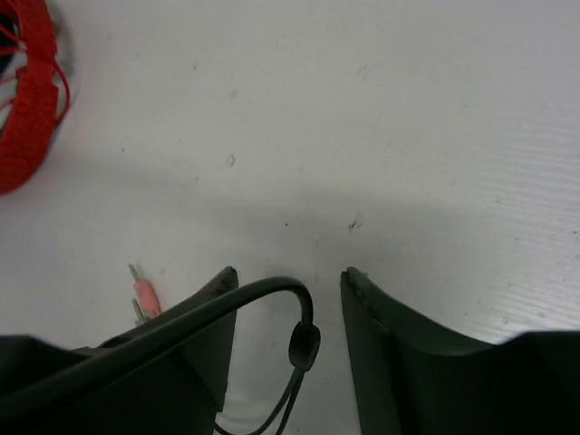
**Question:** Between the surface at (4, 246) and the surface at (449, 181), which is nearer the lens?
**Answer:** surface at (449, 181)

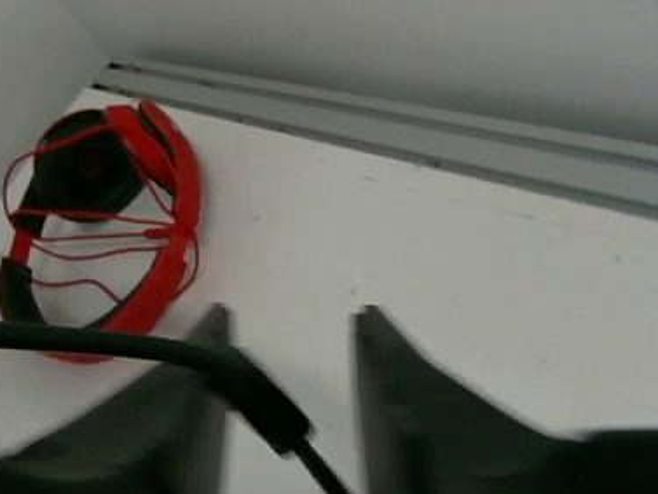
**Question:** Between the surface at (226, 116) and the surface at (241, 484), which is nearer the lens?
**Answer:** surface at (241, 484)

